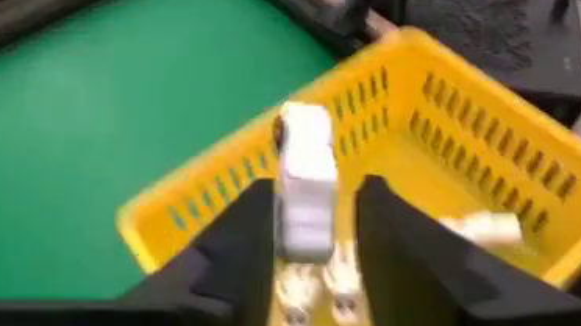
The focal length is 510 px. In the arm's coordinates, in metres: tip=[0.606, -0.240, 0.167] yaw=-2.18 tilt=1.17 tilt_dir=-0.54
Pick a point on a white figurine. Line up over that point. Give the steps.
White figurine: pixel (306, 178)
Spot straight below the gripper: (314, 200)
Error right in the image: about 0.000 m
Error up in the image: about -0.005 m (measured parallel to the ground, though from here the point appears above the landing spot)
Image right, in the arm's axes = (cos(yaw), sin(yaw)) = (cos(-2.18), sin(-2.18)) = (-0.572, -0.820)
Image up, in the arm's axes = (-sin(yaw), cos(yaw)) = (0.820, -0.572)
Move = error right * image right + error up * image up = 0.000 * (-0.572, -0.820) + (-0.005) * (0.820, -0.572) = (-0.004, 0.003) m
New position = tip + move = (0.606, -0.240) + (-0.004, 0.003) = (0.602, -0.237) m
Length of the move = sqrt((-0.004)^2 + 0.003^2) = 0.005 m
Lined up before moving (within 0.02 m)? 0.005 < 0.02, so yes
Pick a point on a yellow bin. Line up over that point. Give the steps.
Yellow bin: pixel (499, 166)
Spot straight below the gripper: (314, 200)
Error right in the image: about 0.078 m
Error up in the image: about 0.077 m
Image right, in the arm's axes = (cos(yaw), sin(yaw)) = (cos(-2.18), sin(-2.18)) = (-0.572, -0.820)
Image up, in the arm's axes = (-sin(yaw), cos(yaw)) = (0.820, -0.572)
Move = error right * image right + error up * image up = 0.078 * (-0.572, -0.820) + 0.077 * (0.820, -0.572) = (0.019, -0.108) m
New position = tip + move = (0.606, -0.240) + (0.019, -0.108) = (0.625, -0.348) m
Length of the move = sqrt(0.019^2 + (-0.108)^2) = 0.110 m
Lined up before moving (within 0.02 m)? 0.110 >= 0.02, so no
